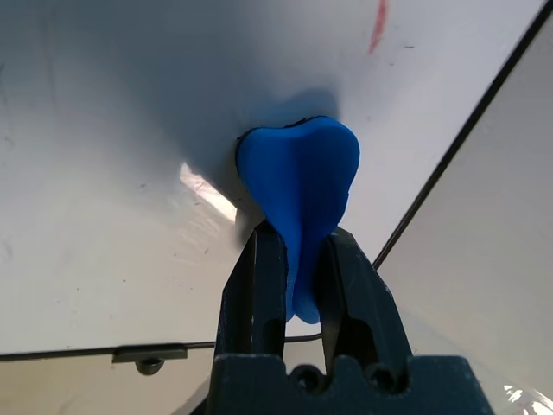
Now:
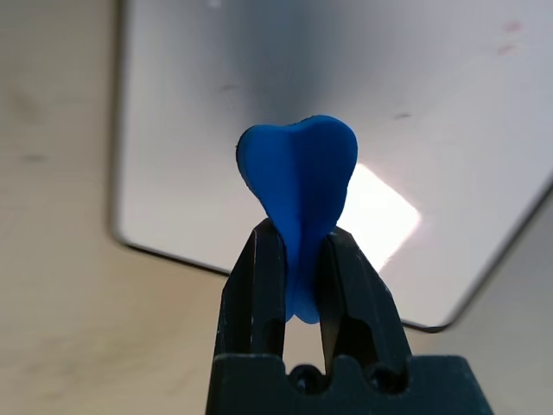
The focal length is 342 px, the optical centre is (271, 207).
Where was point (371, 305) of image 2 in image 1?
on the gripper
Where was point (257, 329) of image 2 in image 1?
on the gripper
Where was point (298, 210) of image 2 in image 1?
moved
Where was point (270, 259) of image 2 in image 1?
on the gripper
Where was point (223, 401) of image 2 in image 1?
on the gripper
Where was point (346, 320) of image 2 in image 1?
on the gripper
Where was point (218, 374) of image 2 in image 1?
on the gripper
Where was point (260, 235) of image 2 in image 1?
on the gripper
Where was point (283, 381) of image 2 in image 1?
on the gripper
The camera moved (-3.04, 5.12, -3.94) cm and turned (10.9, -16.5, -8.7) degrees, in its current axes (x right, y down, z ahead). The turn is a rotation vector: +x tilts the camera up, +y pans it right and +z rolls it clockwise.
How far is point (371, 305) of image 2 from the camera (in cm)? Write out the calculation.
Match in image 1: it moves with the camera, so can't triangulate
Depth: about 8.1 cm
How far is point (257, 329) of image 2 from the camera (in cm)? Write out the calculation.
Match in image 1: it moves with the camera, so can't triangulate
Depth: about 7.5 cm
